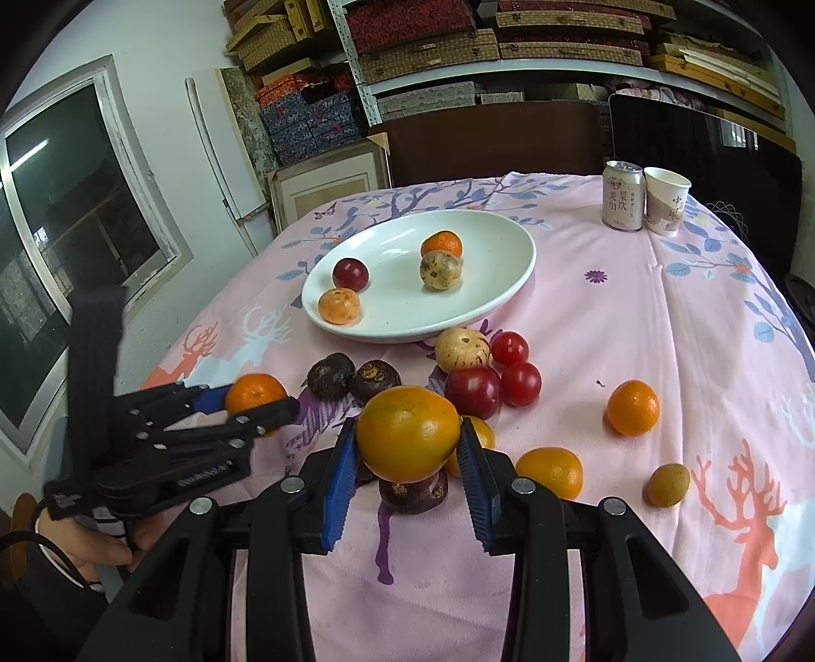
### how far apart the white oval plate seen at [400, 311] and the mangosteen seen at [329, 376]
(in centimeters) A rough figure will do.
10 centimeters.

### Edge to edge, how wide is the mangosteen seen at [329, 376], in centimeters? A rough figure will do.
4 centimeters.

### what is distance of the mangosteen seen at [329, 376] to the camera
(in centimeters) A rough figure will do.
25 centimeters.

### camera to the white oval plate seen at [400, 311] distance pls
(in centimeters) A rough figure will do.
31 centimeters.

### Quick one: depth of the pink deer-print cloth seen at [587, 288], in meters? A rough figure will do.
0.28 meters.

